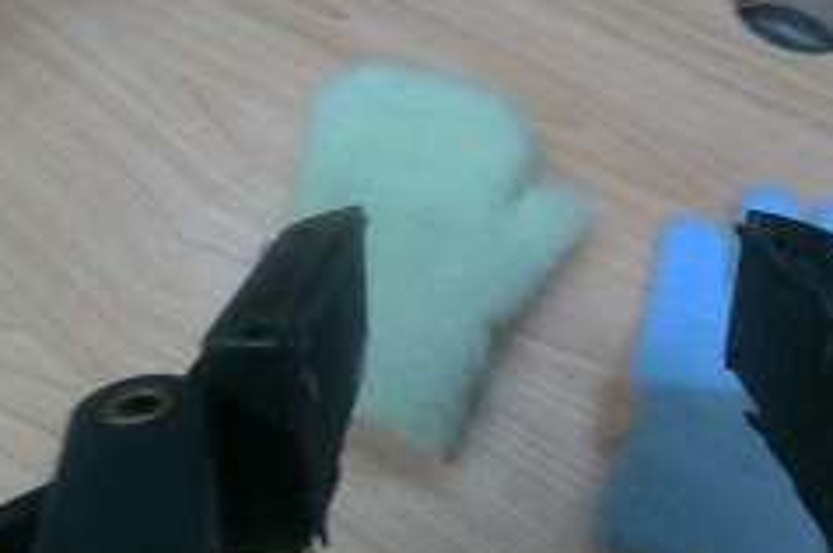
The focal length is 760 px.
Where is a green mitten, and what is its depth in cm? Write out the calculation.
Location: (435, 236)
Edges: (298, 176), (520, 311)
Apparent span = √((520 − 298)² + (311 − 176)²) = 260 px
Real span ≈ 7.4 cm
Depth = focal length × real span ÷ apparent span = 760 × 7.4 ÷ 260 = 21.6 cm
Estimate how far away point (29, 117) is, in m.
0.25
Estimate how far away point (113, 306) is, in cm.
21.1
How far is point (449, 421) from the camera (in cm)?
18.2
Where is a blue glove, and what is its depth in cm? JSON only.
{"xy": [705, 453], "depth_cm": 17.8}
